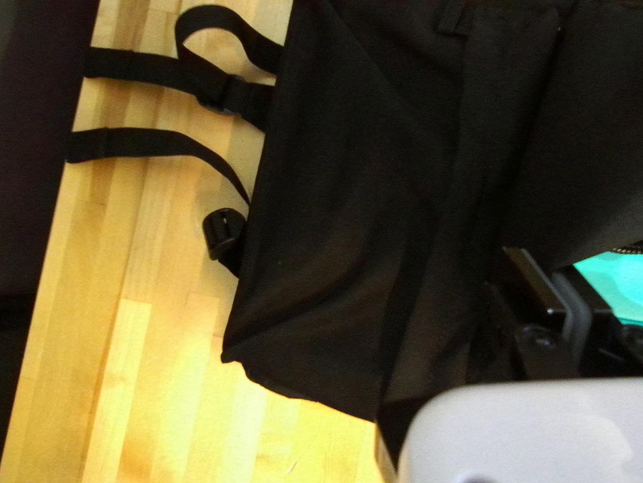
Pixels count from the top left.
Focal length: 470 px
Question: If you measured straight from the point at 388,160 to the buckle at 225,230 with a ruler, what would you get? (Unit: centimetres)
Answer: about 12.5 centimetres

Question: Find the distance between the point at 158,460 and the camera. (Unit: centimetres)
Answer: about 39.5 centimetres

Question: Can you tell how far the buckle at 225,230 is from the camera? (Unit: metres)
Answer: about 0.338 metres

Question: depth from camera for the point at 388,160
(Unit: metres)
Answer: about 0.305 metres

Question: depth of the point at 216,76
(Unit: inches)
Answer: about 14.9 inches

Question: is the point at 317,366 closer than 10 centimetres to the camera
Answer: no

